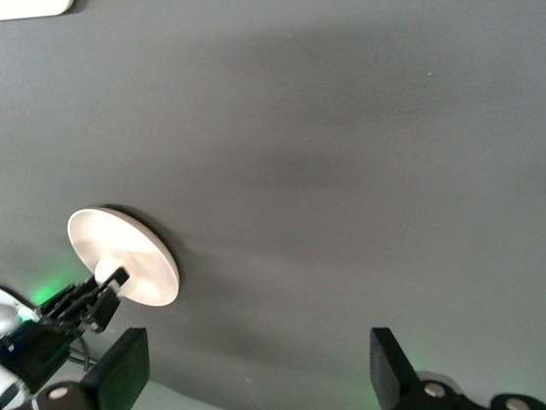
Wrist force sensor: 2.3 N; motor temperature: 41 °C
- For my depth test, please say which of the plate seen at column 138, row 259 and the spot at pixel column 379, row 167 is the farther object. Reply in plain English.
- My answer is the plate seen at column 138, row 259.
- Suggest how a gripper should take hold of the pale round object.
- Gently pinch it by the rim.
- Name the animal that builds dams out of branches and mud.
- The beaver builds dams out of branches and mud.
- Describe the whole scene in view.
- A pale round disc, like a plate or shallow dish, sits tilted against a plain grey surface on the left side. Black mechanical parts with silver screws show along the bottom edge, with a green glow near the lower left. Part of a white object is cut off at the top left corner.
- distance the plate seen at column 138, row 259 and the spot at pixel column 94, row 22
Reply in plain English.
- Around 35.1 centimeters, point to point.
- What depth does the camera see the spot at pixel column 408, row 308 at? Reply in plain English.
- Roughly 45.0 centimeters.
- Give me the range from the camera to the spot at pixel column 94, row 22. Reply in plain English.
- It's roughly 37.0 centimeters from the lens.
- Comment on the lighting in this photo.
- The lighting is fairly dim and uneven, with soft shadows on the grey surface and a green glow at the lower left.
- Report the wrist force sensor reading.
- 2.3 N
